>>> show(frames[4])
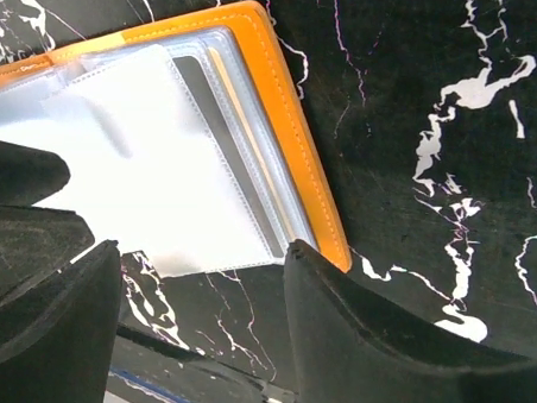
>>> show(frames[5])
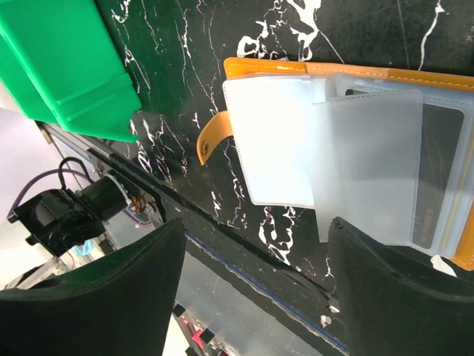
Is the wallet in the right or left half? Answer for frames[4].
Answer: left
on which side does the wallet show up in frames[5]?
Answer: right
